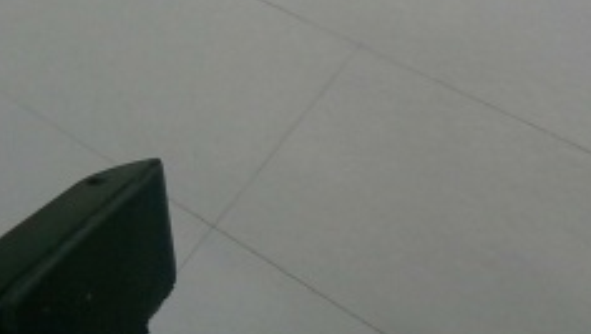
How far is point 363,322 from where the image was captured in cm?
17.3

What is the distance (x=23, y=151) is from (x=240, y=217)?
90mm

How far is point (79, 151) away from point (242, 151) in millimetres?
62

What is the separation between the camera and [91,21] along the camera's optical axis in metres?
0.253

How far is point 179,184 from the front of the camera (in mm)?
207

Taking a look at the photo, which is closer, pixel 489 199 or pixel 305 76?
pixel 489 199

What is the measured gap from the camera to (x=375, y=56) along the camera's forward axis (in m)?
0.219

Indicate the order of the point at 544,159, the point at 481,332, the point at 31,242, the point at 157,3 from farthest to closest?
the point at 157,3 → the point at 544,159 → the point at 481,332 → the point at 31,242

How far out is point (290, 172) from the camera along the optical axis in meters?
0.202

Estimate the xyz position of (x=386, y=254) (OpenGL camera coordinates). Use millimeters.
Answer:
(31, -29, -181)

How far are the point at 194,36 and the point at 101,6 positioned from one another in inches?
1.90

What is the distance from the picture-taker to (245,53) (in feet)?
0.757

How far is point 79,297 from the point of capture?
73mm

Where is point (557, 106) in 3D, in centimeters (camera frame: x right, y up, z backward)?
(9.9, 2.3, -19.5)

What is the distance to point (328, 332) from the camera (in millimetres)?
174

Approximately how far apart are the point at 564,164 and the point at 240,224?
0.384 ft

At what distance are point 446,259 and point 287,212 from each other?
0.057 meters

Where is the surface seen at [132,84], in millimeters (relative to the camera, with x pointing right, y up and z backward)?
(-64, 34, -233)

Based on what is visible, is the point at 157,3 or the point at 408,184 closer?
the point at 408,184

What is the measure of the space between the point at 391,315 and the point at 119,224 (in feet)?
0.372

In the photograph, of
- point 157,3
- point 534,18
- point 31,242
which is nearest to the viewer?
point 31,242

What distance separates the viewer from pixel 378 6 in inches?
9.12

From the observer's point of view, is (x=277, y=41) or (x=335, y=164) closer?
(x=335, y=164)
